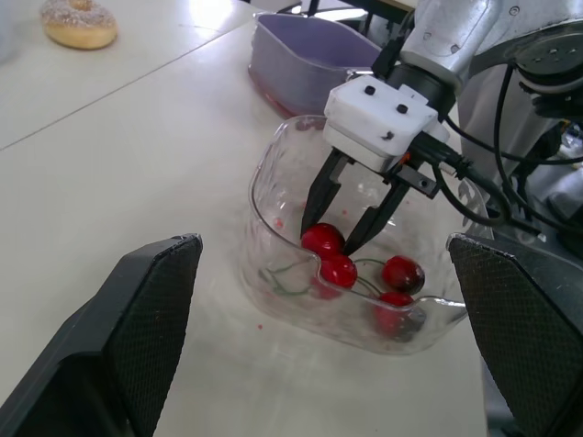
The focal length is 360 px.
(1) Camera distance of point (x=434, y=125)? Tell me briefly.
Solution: Close to 7.9 inches.
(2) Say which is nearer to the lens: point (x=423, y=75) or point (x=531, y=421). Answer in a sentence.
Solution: Point (x=531, y=421) is the nearer one.
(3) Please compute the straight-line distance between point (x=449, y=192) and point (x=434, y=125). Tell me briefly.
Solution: roughly 1.8 inches
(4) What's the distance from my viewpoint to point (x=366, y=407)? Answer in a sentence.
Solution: It's about 8.1 inches away.
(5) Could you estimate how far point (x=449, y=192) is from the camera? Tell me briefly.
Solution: About 8.7 inches.
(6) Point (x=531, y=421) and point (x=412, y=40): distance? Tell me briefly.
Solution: About 8.4 inches, straight-line.
